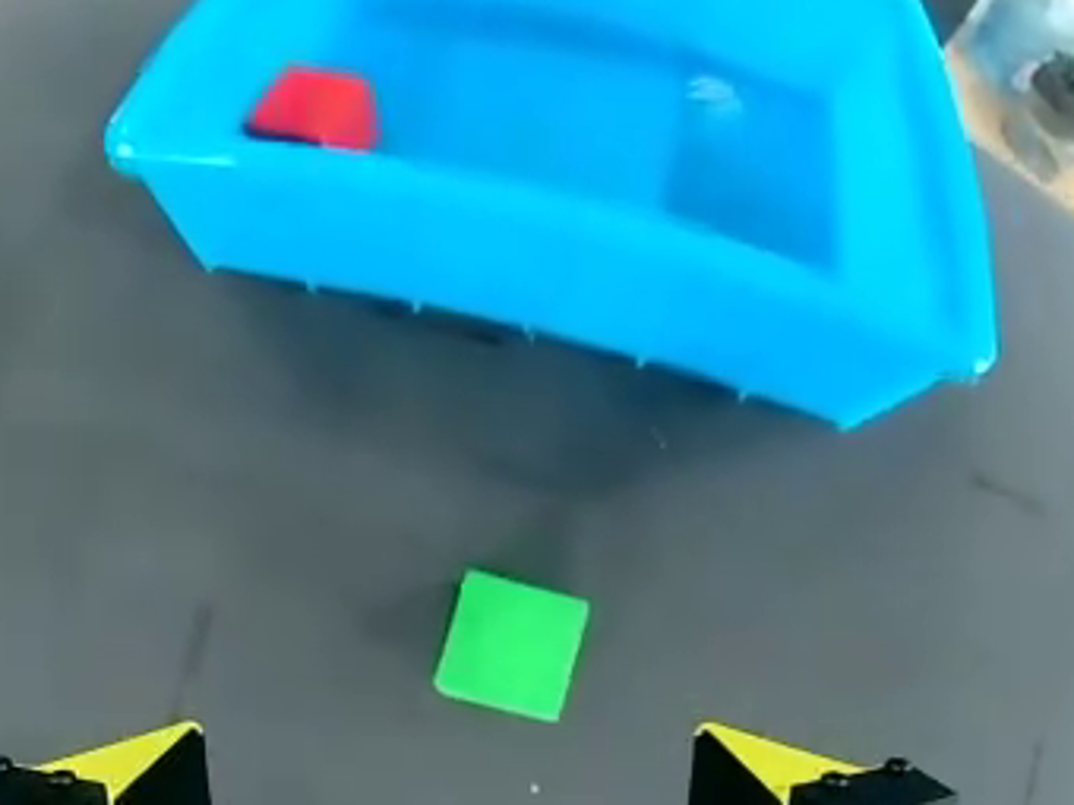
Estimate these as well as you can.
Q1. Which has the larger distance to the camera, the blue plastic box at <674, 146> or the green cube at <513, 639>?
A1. The blue plastic box is the farther one.

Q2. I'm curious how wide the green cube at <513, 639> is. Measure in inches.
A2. Looks like 1.2 inches.

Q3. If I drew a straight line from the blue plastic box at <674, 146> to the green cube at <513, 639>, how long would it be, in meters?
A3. Just about 0.181 meters.

